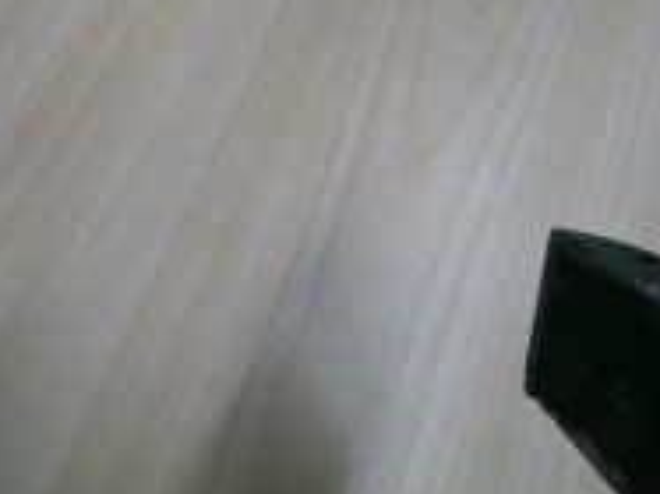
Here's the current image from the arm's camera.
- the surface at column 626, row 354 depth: 8.7 cm
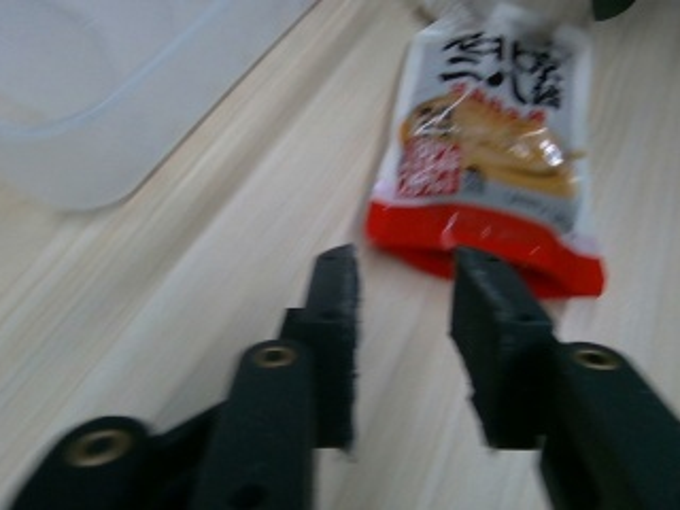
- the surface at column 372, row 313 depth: 16.3 cm
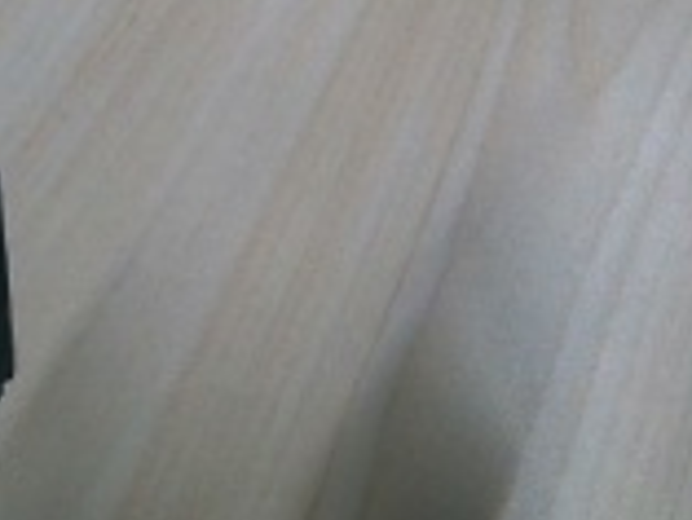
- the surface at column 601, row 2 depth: 15.6 cm
